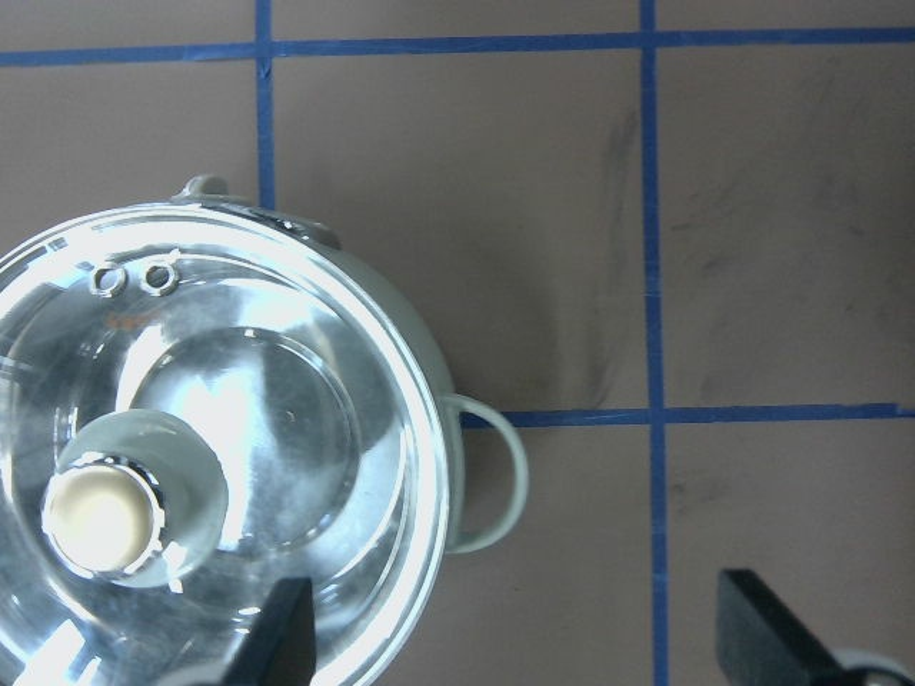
How should I move, left or right, to get my gripper in line with the lid?
(A) left (B) right

(A)

In gripper-forward terms, how far away is the lid from the tips?
(A) 15 cm (B) 22 cm

(B)

